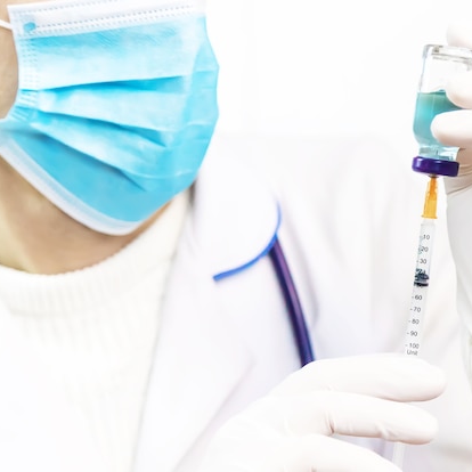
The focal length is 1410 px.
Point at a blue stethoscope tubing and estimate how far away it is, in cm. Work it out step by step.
Position in the image: (285, 293)
Edges: (261, 252), (314, 359)
Apparent size = √((314 − 261)² + (359 − 252)²) = 119 px
Physical size ≈ 6.8 cm
Distance = focal length × physical size / apparent size = 1410 × 6.8 / 119 = 80.6 cm
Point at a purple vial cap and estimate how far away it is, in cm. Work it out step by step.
Position in the image: (436, 167)
Edges: (413, 163), (457, 169)
Apparent size = √((457 − 413)² + (169 − 163)²) = 44 px
Physical size ≈ 2.0 cm
Distance = focal length × physical size / apparent size = 1410 × 2.0 / 44 = 64.1 cm
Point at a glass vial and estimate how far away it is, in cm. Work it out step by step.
Position in the image: (438, 104)
Edges: (429, 173), (445, 46)
Apparent size = √((445 − 429)² + (173 − 46)²) = 128 px
Physical size ≈ 5.9 cm
Distance = focal length × physical size / apparent size = 1410 × 5.9 / 128 = 65.0 cm
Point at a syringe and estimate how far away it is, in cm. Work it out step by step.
Position in the image: (420, 287)
Edges: (397, 463), (433, 176)
Apparent size = √((433 − 397)² + (463 − 176)²) = 289 px
Physical size ≈ 13.7 cm
Distance = focal length × physical size / apparent size = 1410 × 13.7 / 289 = 66.8 cm
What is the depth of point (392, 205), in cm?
83.5
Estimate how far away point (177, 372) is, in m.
0.763
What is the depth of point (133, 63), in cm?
72.5
